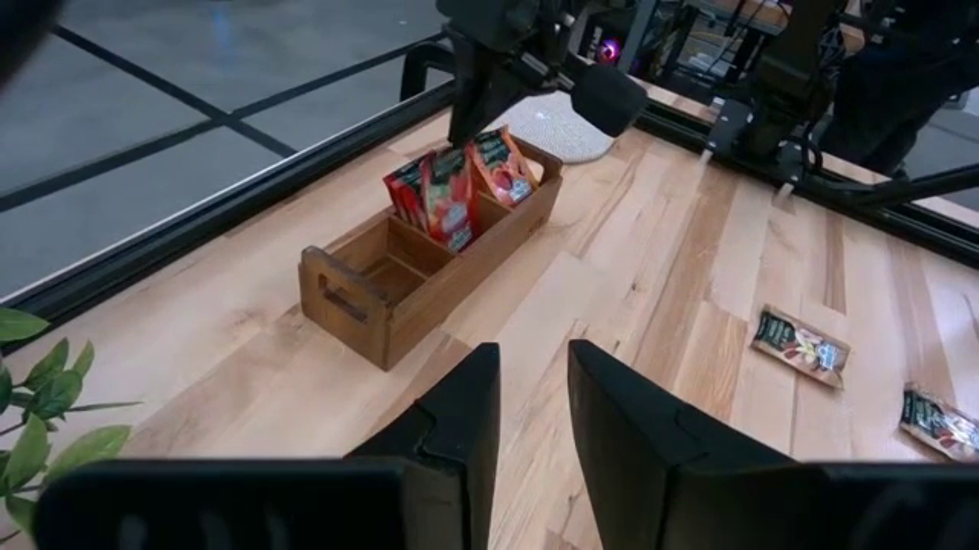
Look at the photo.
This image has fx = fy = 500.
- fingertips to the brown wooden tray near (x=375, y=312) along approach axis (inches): 7.0
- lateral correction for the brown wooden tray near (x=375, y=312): left
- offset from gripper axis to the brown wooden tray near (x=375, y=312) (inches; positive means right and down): -3.2, 2.6
